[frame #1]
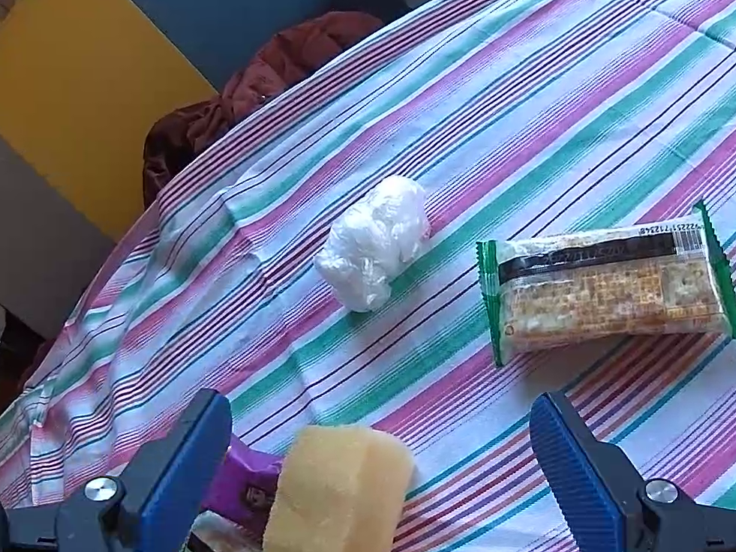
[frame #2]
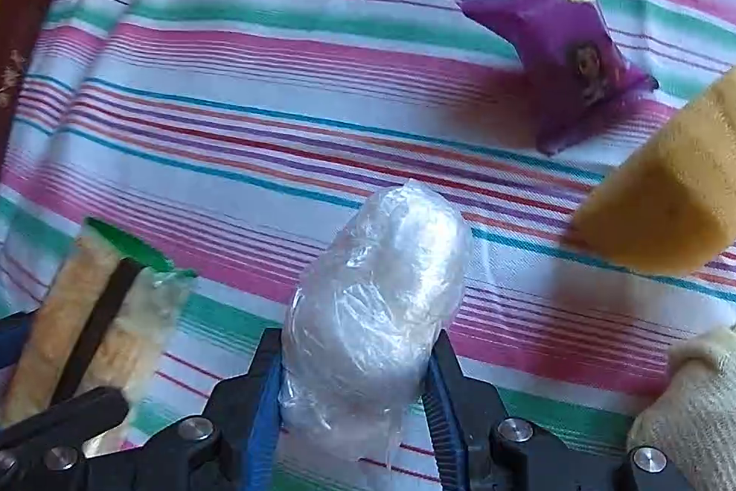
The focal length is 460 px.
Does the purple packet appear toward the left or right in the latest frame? right
